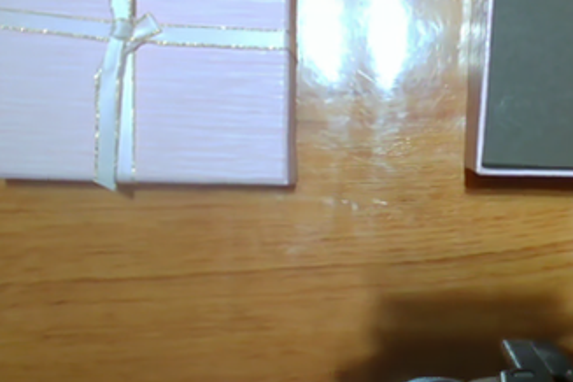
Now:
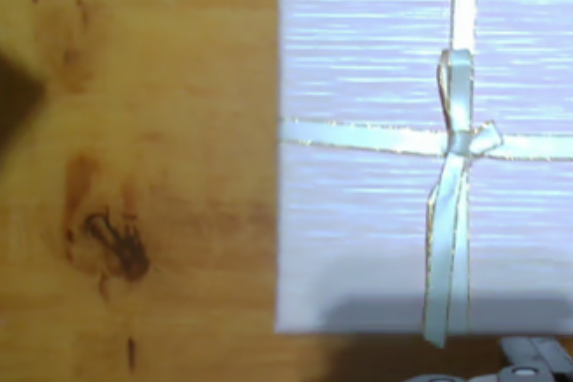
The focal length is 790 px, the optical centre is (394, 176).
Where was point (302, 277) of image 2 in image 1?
[1, 134]
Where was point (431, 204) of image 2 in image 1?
[97, 77]
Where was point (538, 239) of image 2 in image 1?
[189, 108]
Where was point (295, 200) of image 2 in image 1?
out of view
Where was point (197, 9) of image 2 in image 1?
out of view
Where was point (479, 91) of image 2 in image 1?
out of view
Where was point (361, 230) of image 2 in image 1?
[48, 98]
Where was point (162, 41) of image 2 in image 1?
out of view
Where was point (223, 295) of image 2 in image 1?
out of view
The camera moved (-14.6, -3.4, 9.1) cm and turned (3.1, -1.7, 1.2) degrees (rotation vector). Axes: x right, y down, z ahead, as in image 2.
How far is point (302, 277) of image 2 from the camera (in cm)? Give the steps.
Same point in image 1: (1, 134)
Lens distortion: small
Without the rotation = (1, 134) rotated by (-3.1, 1.7, -1.2) degrees = (30, 185)
Shift in x = 30 − 302 = -272 px
Pixels from centre = 30 − 394 = -364 px
Depth = (focal length × move right − pixels from centre × move ahead) ÷ shift = (790 × (-14.6) − (-364) × 9.1) ÷ (-272) = (-11534 − (-3312.4)) ÷ (-272) = -8221.6 ÷ (-272) = 30.2 cm
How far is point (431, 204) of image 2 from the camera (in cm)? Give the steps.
Same point in image 1: (97, 77)
Lens distortion: small
Without the rotation = (97, 77) rotated by (-3.1, 1.7, -1.2) degrees = (123, 127)
Shift in x = 123 − 431 = -308 px
Pixels from centre = 123 − 394 = -271 px
Depth = (focal length × move right − pixels from centre × move ahead) ÷ shift = (790 × (-14.6) − (-271) × 9.1) ÷ (-308) = (-11534 − (-2466.1)) ÷ (-308) = -9067.9 ÷ (-308) = 29.4 cm
